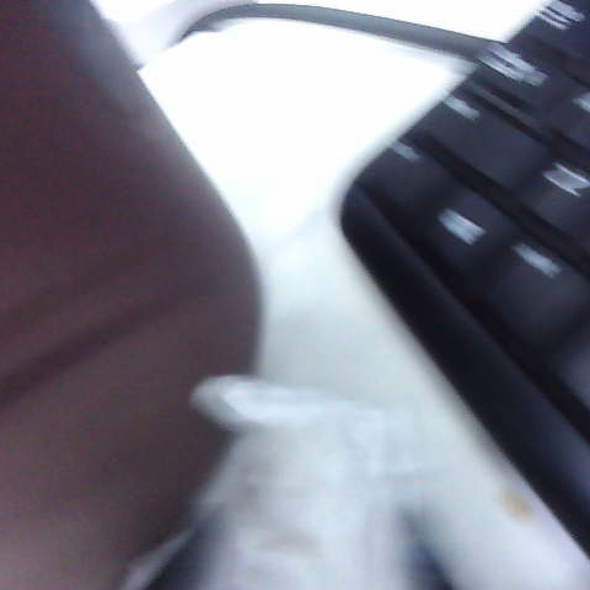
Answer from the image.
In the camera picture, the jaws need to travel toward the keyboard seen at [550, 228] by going up.
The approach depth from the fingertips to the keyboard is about 2.0 inches.
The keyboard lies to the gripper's right.
